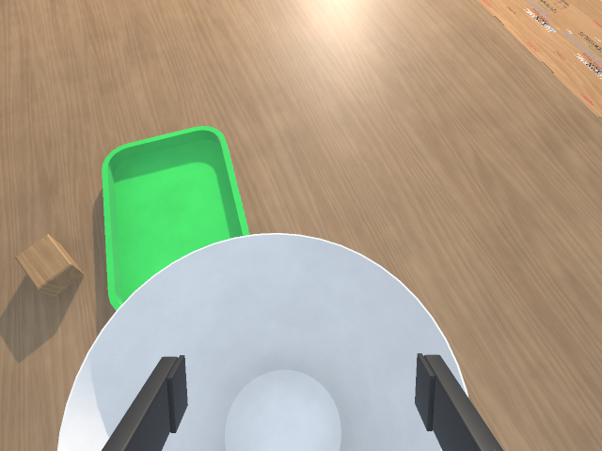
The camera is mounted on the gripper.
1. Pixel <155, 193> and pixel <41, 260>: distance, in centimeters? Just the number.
13.7
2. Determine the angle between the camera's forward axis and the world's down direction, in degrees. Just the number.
30
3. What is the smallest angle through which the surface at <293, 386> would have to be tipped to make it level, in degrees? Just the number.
0
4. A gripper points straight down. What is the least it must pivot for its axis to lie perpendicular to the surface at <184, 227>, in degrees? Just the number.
0
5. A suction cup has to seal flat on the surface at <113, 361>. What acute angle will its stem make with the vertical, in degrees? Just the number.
63
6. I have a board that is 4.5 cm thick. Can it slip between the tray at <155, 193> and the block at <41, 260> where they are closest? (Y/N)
N
